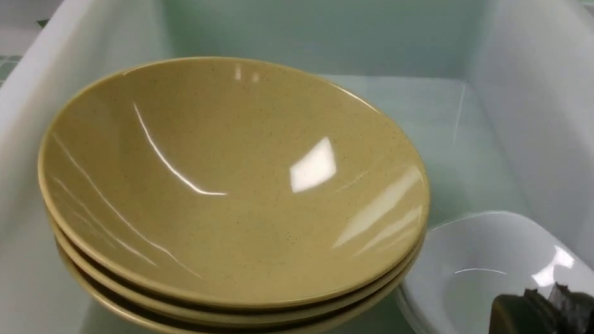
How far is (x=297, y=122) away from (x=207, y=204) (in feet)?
0.29

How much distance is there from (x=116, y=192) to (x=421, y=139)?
1.044 ft

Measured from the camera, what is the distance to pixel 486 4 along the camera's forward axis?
0.60 metres

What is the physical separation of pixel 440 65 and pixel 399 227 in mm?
369

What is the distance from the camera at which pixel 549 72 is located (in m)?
0.48

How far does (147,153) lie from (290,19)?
28.7 cm

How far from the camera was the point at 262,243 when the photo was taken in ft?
1.27

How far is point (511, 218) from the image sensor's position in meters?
0.41

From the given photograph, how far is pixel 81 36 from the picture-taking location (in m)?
0.39

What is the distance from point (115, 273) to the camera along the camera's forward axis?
0.27 m

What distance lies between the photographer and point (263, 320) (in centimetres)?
26.6

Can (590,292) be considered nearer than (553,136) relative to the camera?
Yes

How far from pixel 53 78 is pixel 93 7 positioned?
0.292 ft

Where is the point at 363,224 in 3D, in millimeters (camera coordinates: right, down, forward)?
(43, 36, 364)

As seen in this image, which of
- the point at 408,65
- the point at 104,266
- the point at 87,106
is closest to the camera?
the point at 104,266

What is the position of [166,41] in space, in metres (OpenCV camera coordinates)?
(-0.130, -0.127, 0.595)

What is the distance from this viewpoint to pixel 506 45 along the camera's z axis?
1.851 feet

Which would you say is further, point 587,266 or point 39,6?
point 39,6

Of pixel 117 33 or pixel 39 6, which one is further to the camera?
pixel 39 6

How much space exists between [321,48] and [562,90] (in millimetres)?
268

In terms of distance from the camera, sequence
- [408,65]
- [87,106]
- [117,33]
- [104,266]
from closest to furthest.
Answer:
1. [104,266]
2. [87,106]
3. [117,33]
4. [408,65]

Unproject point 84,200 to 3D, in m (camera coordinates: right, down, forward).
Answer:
(-0.116, 0.019, 0.321)

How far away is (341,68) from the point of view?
653 mm
